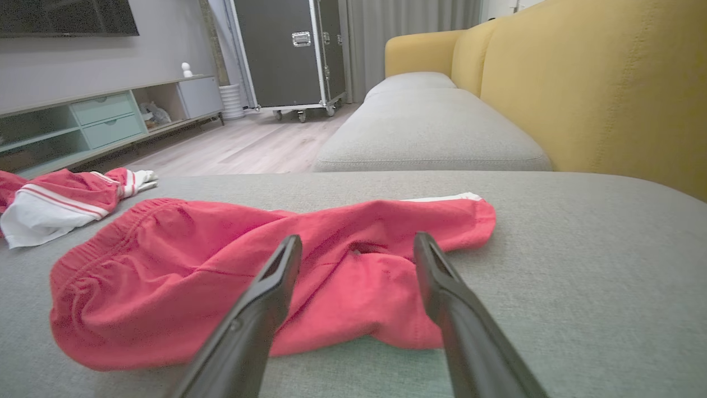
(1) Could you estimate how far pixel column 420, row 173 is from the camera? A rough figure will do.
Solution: 44 cm.
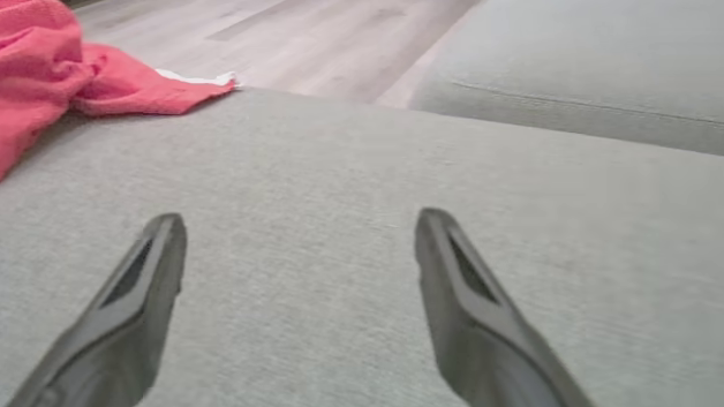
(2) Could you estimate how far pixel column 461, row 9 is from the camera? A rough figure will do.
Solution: 213 cm.
